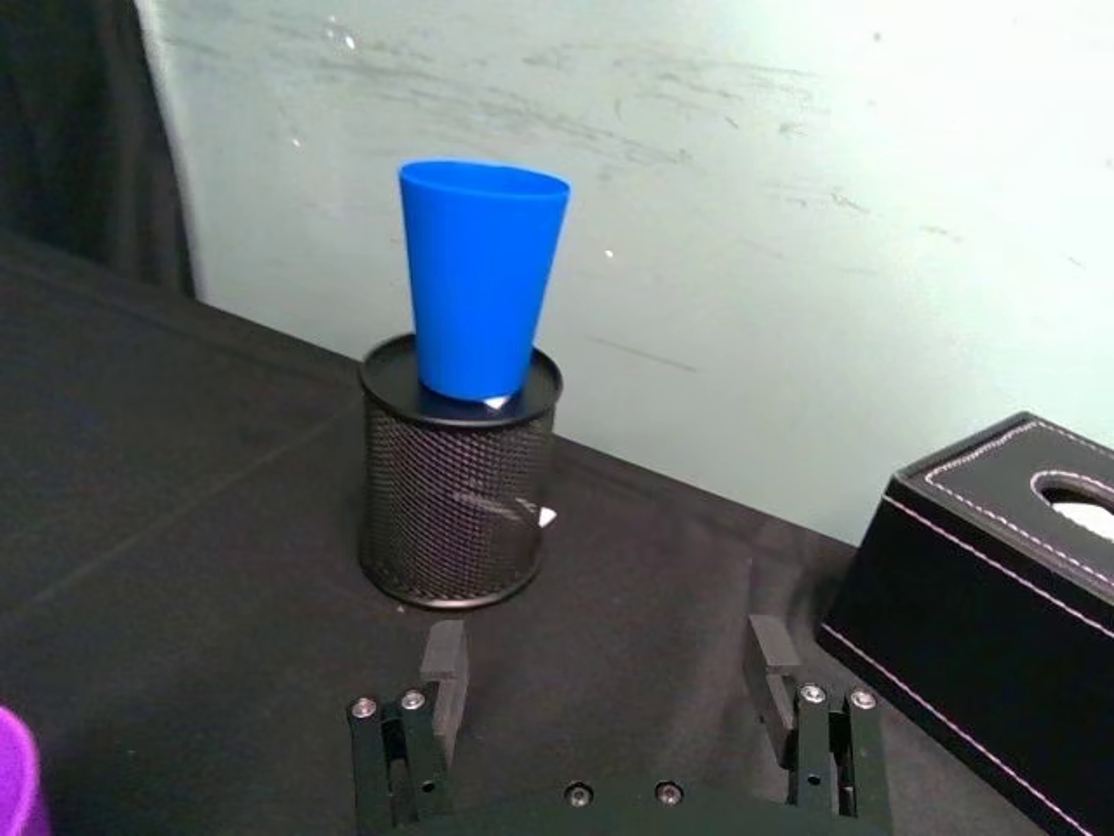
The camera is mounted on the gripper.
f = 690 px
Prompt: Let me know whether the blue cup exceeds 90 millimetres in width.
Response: No

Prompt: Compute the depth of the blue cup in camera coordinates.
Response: About 227 millimetres

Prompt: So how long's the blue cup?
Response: About 96 millimetres

